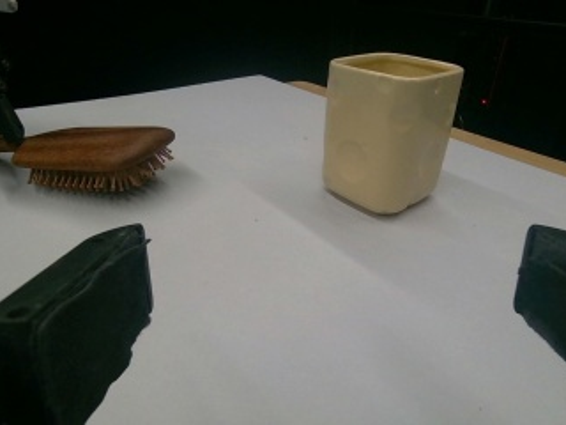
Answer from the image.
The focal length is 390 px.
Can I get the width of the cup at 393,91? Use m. 0.096 meters
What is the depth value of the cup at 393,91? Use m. 0.253 meters
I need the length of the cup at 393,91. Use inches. 5.5 inches
